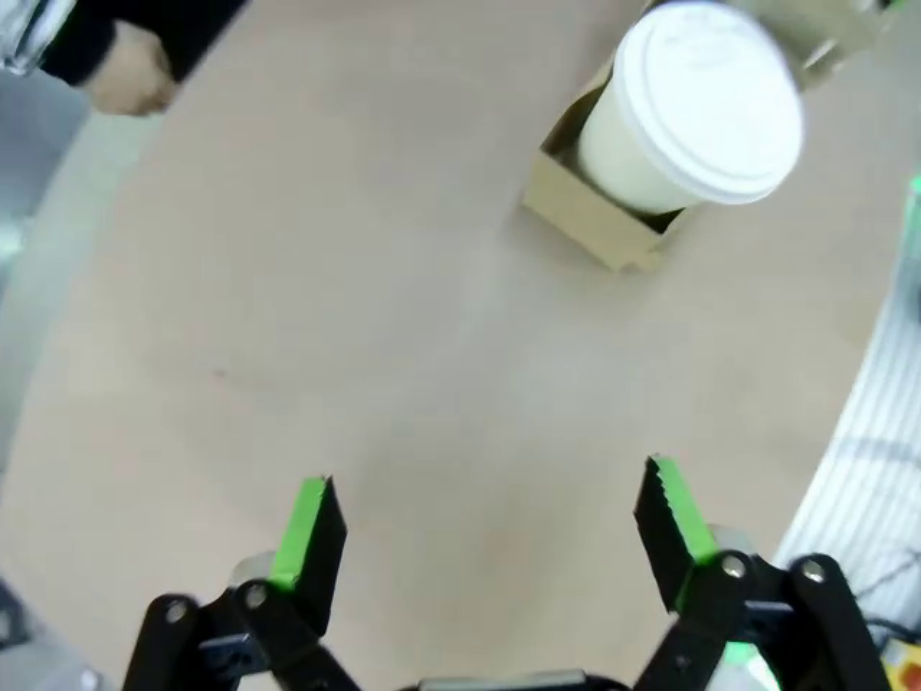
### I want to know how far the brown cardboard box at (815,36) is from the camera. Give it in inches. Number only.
6.1

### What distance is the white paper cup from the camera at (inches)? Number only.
6.6

